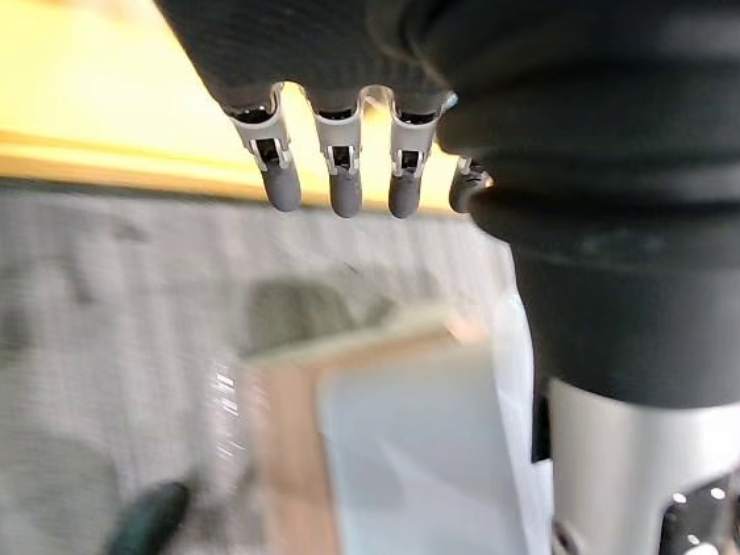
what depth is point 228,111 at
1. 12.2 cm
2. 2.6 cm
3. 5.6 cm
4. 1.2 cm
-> 1
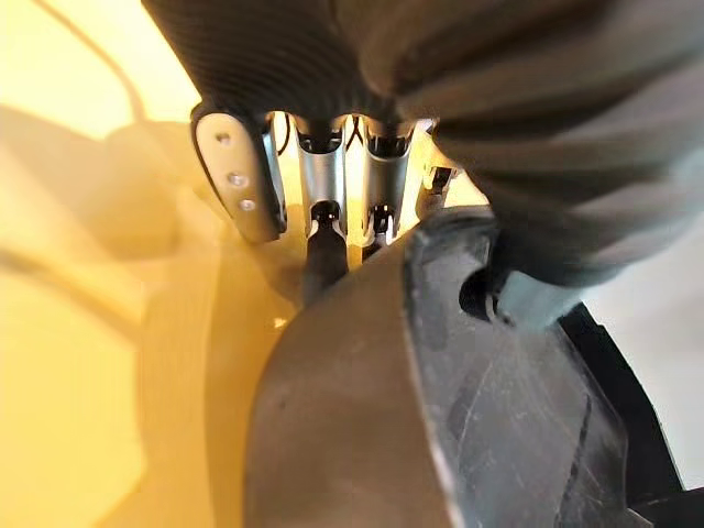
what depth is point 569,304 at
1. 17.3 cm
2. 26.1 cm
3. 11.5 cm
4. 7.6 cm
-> 4
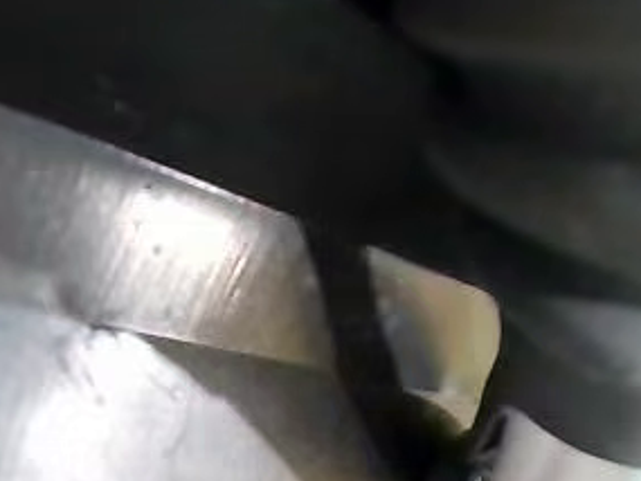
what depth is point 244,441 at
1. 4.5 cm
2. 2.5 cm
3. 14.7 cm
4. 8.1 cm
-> 4
